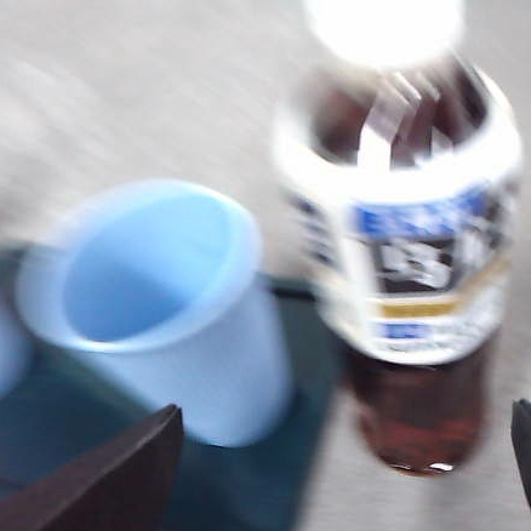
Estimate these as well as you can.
Question: So how far away from us is the dark bottle at <416, 266> in this picture?
1) 14.3 centimetres
2) 3.6 centimetres
3) 28.5 centimetres
4) 7.2 centimetres
Answer: 1

Question: does the tool need to go right to center on the dark bottle at <416, 266>
1) No
2) Yes
Answer: 2

Question: gripper cam: up or down to line up with the dark bottle at <416, 266>?
1) down
2) up
Answer: 2

